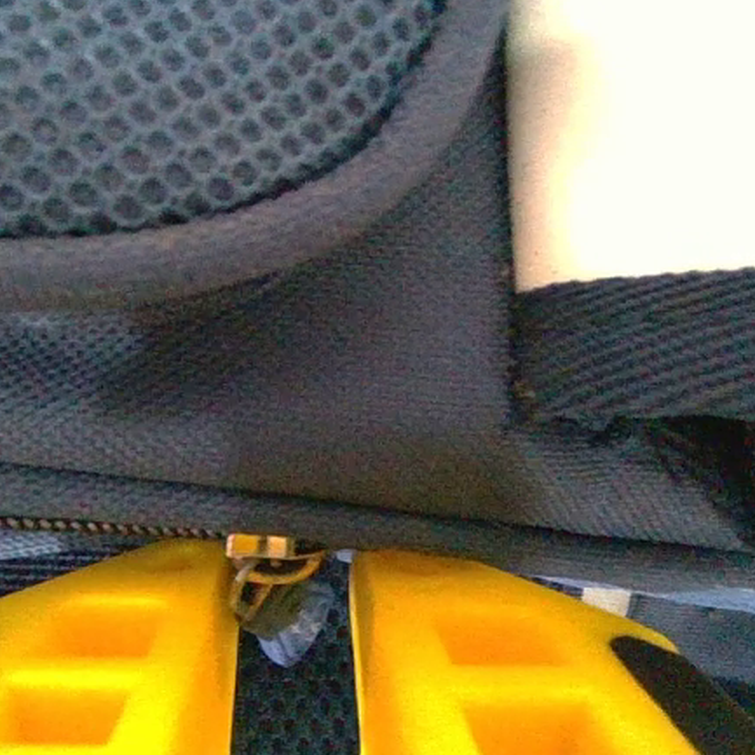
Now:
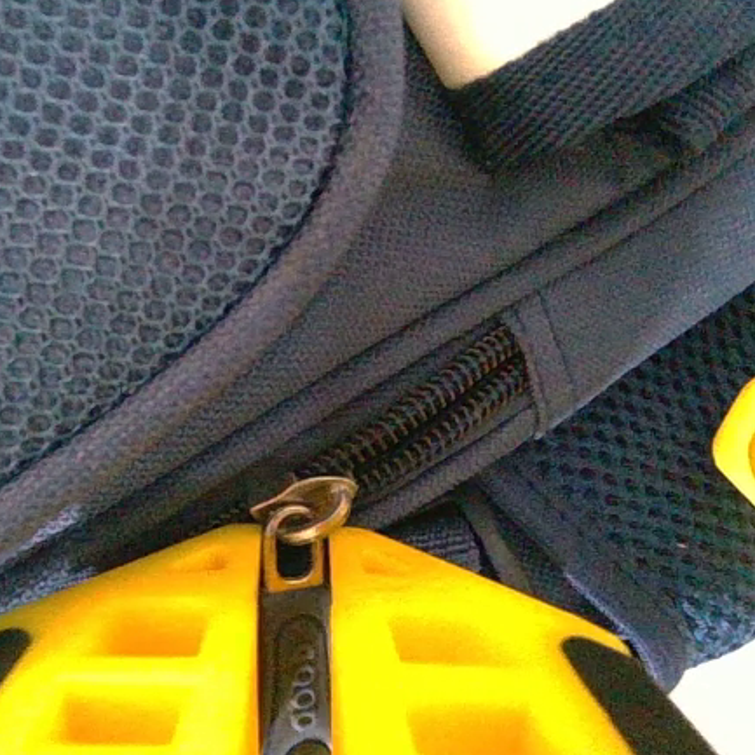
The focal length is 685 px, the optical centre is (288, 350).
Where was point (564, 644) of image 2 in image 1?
on the gripper
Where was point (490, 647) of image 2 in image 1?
on the gripper
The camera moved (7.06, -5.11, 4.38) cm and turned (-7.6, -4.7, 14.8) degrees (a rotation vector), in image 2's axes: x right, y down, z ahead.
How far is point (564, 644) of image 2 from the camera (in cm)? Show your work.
Match in image 1: it moves with the camera, so can't triangulate
Depth: about 6.2 cm
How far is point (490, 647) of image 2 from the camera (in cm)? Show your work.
Match in image 1: it moves with the camera, so can't triangulate
Depth: about 6.7 cm
